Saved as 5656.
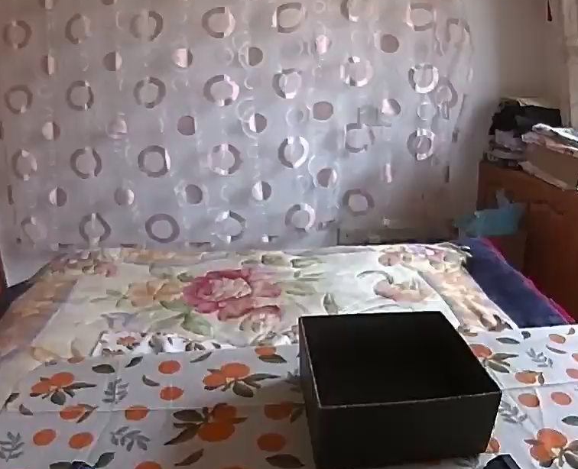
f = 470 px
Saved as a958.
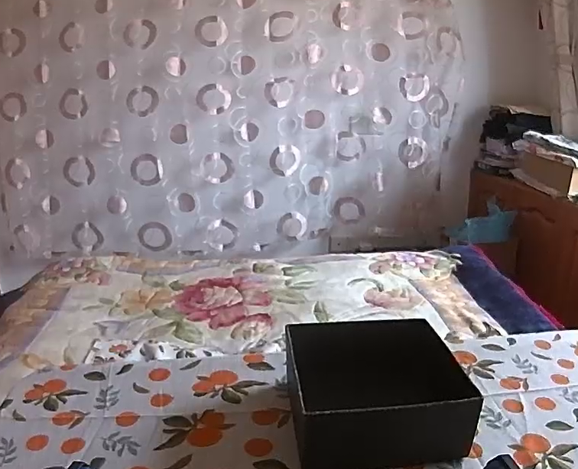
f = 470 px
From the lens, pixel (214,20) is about 1.98 m away.
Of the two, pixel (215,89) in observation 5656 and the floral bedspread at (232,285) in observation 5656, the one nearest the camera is the floral bedspread at (232,285) in observation 5656.
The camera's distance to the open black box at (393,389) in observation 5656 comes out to 0.38 m.
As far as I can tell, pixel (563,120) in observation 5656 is 1.97 m from the camera.
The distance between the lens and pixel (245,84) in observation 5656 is 2.07 m.
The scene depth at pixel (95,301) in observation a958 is 1.19 m.
